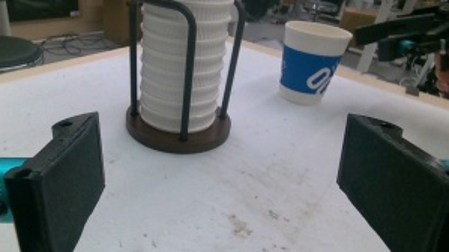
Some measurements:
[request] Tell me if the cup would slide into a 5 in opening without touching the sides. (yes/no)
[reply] yes
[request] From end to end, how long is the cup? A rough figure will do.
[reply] 4 in
